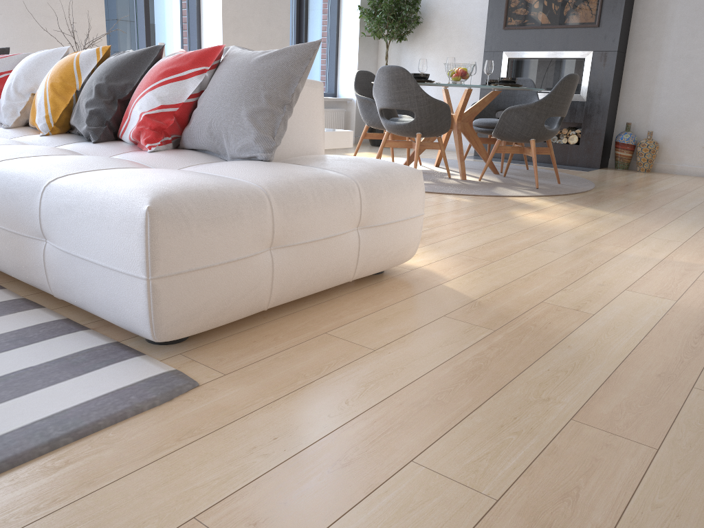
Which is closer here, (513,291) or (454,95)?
(513,291)

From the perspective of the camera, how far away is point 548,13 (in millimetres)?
6572

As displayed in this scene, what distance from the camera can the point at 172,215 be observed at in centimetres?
146

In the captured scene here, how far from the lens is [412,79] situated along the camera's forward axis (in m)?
4.64

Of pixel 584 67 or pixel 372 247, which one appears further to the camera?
pixel 584 67

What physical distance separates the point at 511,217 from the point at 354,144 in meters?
4.87

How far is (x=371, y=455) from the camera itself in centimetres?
119

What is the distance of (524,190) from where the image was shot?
15.5 ft

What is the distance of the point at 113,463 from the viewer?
1.13 meters

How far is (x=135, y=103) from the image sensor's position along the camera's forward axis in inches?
93.6

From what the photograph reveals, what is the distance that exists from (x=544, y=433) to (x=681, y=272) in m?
1.68

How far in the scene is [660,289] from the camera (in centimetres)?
235

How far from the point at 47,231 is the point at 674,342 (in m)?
1.85

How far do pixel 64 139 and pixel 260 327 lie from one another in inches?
57.4

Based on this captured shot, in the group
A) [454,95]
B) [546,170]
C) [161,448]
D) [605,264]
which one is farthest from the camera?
[454,95]

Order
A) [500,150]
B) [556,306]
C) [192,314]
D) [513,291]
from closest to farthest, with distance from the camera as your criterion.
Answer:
[192,314]
[556,306]
[513,291]
[500,150]

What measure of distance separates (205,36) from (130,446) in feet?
19.8

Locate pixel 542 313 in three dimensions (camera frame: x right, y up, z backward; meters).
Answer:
(0.63, -0.17, -2.02)

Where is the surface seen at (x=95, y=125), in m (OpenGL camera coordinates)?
(-1.05, 0.57, -2.49)

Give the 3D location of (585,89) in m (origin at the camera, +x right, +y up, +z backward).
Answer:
(2.49, 1.86, -6.50)

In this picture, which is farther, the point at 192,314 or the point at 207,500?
the point at 192,314

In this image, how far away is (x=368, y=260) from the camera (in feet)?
7.04

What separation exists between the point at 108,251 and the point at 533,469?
109 cm
